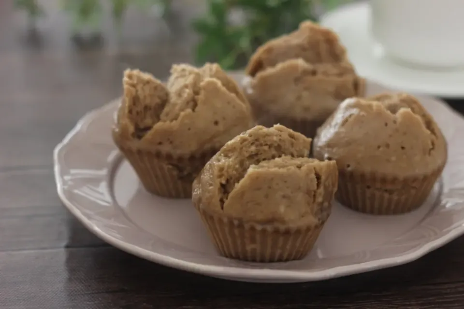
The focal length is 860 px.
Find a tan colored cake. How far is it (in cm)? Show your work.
Location: (265, 196)
Opposite edges: (210, 232), (331, 161)
Apparent span = sqrt((331 - 210)**2 + (232 - 161)**2) = 140 px
Real span ~ 6.4 cm
Distance = focal length * real span / apparent span = 860 * 6.4 / 140 = 39.3 cm
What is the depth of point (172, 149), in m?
0.442
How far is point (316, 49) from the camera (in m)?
0.510
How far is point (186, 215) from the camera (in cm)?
43.9
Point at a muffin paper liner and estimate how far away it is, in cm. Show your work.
Location: (258, 239)
Opposite edges: (209, 233), (312, 245)
Apparent span = sqrt((312 - 209)**2 + (245 - 233)**2) = 104 px
Real span ~ 4.8 cm
Distance = focal length * real span / apparent span = 860 * 4.8 / 104 = 39.7 cm
